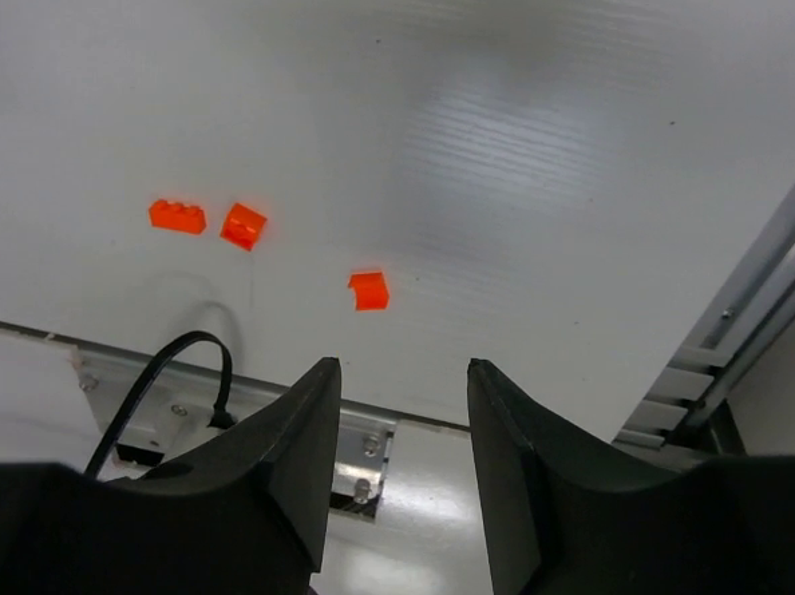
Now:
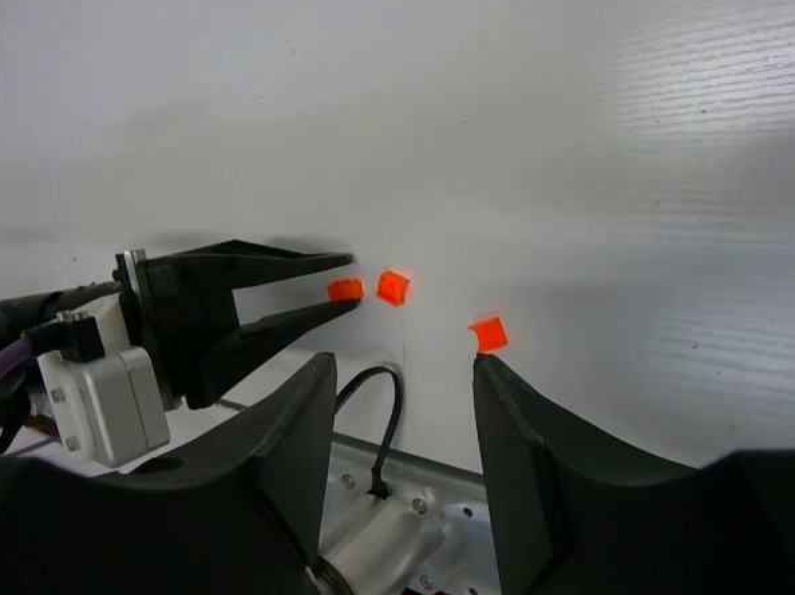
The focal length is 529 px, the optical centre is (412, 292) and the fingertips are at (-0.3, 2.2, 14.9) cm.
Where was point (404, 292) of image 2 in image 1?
[259, 232]
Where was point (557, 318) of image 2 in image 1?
[451, 285]
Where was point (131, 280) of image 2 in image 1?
out of view
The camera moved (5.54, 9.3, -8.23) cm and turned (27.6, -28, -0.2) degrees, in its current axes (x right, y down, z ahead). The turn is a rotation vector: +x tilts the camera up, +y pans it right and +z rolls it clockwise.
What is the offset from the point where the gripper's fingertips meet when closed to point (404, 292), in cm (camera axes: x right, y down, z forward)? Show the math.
Same point in image 1: (259, 232)
Lens distortion: small
Without the rotation = (259, 232) rotated by (-27.6, 28, 0.2) degrees = (527, 501)
Disparity in y = 501 - 292 = 209 px
Pixels from centre = 501 - 292 = 209 px
Depth = (focal length × move down - pixels from centre × move ahead) / disparity = (529 × 9.3 - 209 × (-8.23)) / 209 = (4919.7 - (-1720.07)) / 209 = 6639.77 / 209 = 31.8 cm
Right of the camera = (x - centre x) × depth / focal length = (404 - 412) × 31.8 / 529 = -0.5 cm
Down from the camera = (y - centre y) × depth / focal length = (292 - 292) × 31.8 / 529 = 0.0 cm
From the fingertips = (right, down, depth) - fingertips = (-0.5, 0.0, 31.8) - (-0.3, 2.2, 14.9) = (-0.2, -2.2, 16.9) cm
Between the fingers? no
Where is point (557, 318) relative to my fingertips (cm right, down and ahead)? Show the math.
Same point in image 1: (451, 285)
Lens distortion: small
Without the rotation = (451, 285) rotated by (-27.6, 28, 0.2) degrees = (779, 594)
Disparity in y = 594 - 318 = 276 px
Pixels from centre = 594 - 292 = 302 px
Depth = (focal length × move down - pixels from centre × move ahead) / disparity = (529 × 9.3 - 302 × (-8.23)) / 276 = (4919.7 - (-2485.46)) / 276 = 7405.16 / 276 = 26.8 cm
Right of the camera = (x - centre x) × depth / focal length = (557 - 412) × 26.8 / 529 = 7.3 cm
Down from the camera = (y - centre y) × depth / focal length = (318 - 292) × 26.8 / 529 = 1.3 cm
From the fingertips = (right, down, depth) - fingertips = (7.3, 1.3, 26.8) - (-0.3, 2.2, 14.9) = (7.6, -0.9, 11.9) cm
Between the fingers? no
